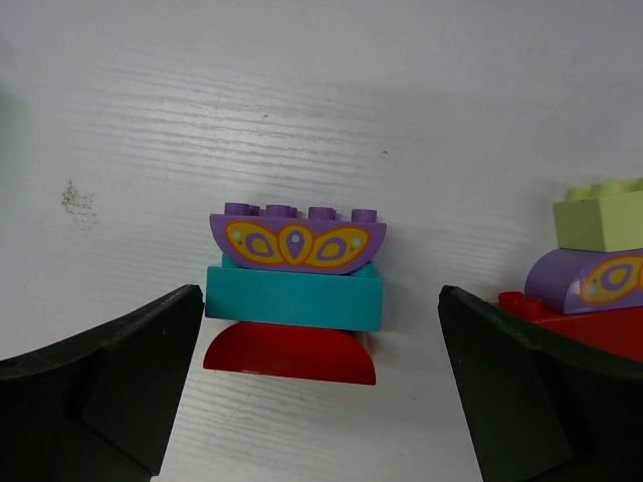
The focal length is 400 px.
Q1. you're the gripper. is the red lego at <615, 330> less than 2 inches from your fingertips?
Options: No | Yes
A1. No

